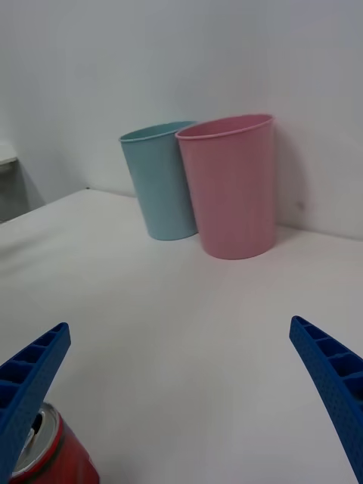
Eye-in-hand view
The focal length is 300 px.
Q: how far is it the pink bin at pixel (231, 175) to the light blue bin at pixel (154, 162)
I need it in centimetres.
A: It's about 17.1 centimetres.
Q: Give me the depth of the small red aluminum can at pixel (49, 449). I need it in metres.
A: About 0.200 metres.
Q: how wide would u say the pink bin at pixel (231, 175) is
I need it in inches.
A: Somewhere near 5.6 inches.
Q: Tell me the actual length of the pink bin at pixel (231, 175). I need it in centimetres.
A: That's around 26.4 centimetres.
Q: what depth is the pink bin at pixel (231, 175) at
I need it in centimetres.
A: I'd estimate 45.9 centimetres.
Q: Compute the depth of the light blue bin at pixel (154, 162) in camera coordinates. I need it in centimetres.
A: The light blue bin at pixel (154, 162) sits about 56.4 centimetres away.
